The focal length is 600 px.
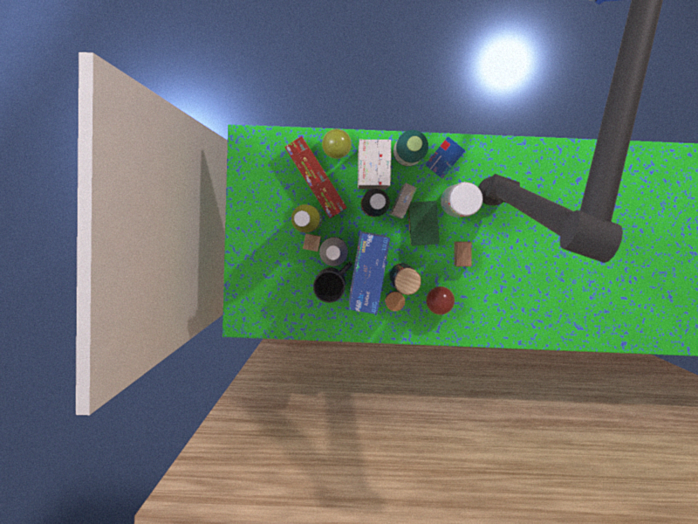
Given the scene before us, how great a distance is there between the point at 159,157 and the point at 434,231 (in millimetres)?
628

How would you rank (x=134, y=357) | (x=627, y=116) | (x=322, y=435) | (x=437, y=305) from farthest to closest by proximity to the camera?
(x=437, y=305), (x=322, y=435), (x=134, y=357), (x=627, y=116)

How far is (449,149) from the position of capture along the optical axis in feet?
4.651

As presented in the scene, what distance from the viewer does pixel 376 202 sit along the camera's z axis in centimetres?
119.7

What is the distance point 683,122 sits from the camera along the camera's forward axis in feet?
7.245

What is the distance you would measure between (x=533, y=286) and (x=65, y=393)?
1.786m

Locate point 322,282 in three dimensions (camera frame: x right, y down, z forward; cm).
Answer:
(-6.3, 4.9, 143.7)

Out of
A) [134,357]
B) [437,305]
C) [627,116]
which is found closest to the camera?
[627,116]

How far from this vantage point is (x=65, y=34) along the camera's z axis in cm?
218.9

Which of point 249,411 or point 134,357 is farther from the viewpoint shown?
point 249,411

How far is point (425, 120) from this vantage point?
2209mm

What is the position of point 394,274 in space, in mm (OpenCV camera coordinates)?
(100, 28, 1312)

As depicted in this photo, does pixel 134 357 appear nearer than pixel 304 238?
Yes

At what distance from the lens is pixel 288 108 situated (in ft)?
7.240

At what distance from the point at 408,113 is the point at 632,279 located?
1.067 metres

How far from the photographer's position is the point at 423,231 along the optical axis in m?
1.407

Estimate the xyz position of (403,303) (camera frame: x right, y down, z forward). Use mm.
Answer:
(129, 98, 1422)

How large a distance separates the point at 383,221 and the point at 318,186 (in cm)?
17.6

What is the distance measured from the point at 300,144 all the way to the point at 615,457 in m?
0.942

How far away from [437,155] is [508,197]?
0.296 meters

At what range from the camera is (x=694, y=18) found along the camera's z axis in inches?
85.91

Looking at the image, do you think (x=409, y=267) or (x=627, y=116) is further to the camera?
(x=409, y=267)

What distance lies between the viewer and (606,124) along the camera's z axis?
30.98 inches
